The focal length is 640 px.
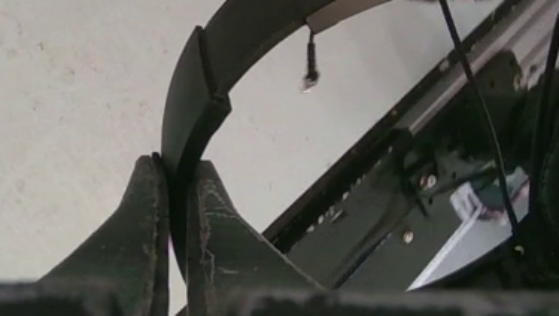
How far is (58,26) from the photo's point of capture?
1.370ft

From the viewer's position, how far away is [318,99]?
0.561m

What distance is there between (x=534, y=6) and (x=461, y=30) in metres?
0.117

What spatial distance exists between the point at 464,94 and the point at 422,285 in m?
0.188

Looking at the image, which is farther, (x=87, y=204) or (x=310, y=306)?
(x=87, y=204)

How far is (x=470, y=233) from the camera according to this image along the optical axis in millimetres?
681

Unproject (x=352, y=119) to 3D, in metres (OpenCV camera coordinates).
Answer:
(0.063, -0.035, 0.587)

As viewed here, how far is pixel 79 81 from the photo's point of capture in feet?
1.409

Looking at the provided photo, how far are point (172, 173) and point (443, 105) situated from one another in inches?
21.56

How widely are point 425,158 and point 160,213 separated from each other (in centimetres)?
54.3

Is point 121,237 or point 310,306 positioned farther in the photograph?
point 121,237

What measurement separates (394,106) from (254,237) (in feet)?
1.760

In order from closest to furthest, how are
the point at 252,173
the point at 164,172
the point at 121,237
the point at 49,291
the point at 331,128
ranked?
the point at 49,291 → the point at 121,237 → the point at 164,172 → the point at 252,173 → the point at 331,128

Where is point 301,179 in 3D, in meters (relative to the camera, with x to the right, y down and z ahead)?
(0.017, 0.017, 0.555)

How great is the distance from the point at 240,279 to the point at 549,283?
0.493 ft

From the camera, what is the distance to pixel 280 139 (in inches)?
21.23

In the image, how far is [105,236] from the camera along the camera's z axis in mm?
94

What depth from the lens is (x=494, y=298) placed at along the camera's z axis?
0.037m

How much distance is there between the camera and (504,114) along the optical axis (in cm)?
66.1

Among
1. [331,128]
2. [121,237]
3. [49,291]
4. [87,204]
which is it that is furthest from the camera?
[331,128]

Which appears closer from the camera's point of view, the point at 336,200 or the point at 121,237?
the point at 121,237

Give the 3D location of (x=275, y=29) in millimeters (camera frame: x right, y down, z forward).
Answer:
(-1, -21, 105)

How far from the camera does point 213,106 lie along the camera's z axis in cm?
11.1
